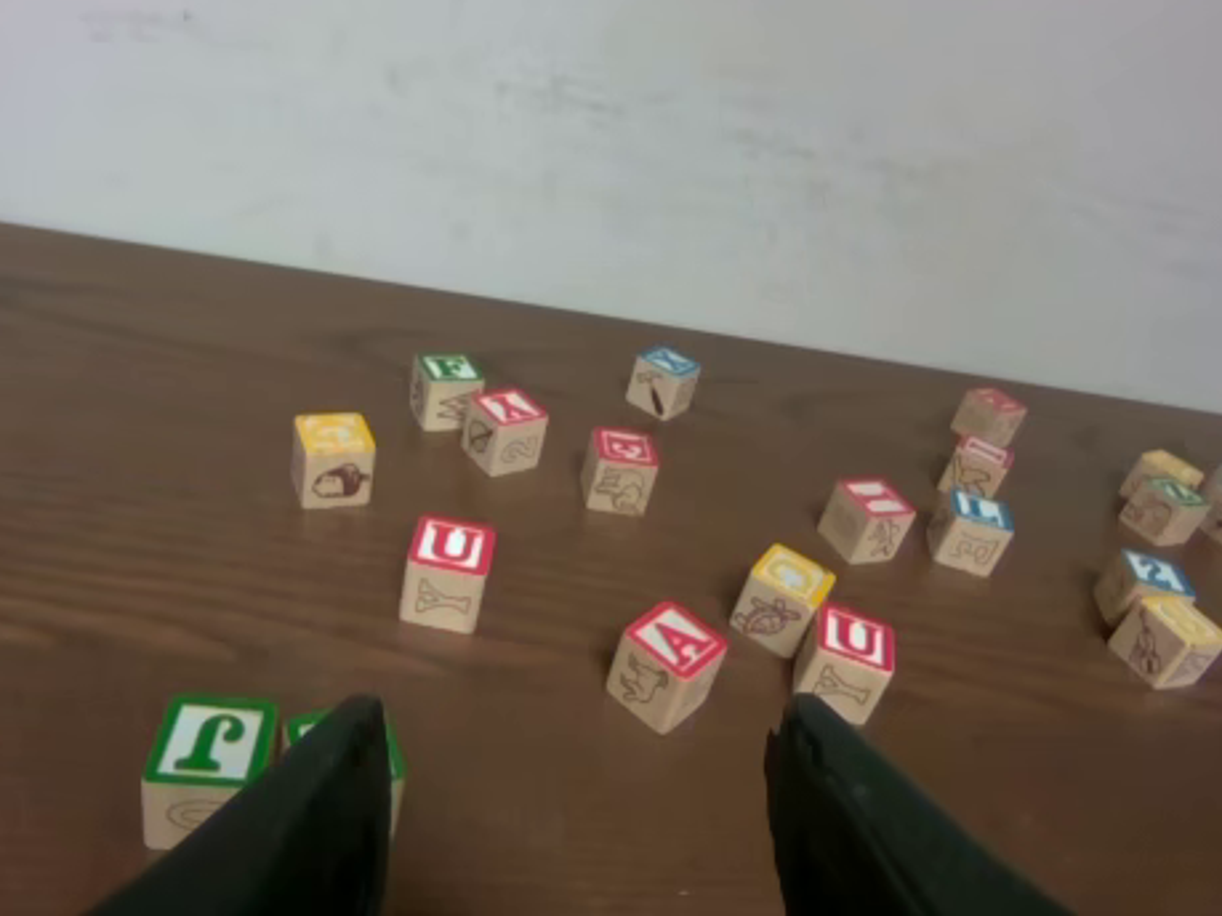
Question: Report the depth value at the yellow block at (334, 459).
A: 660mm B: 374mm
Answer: B: 374mm

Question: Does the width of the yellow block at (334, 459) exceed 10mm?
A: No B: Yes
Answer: B: Yes

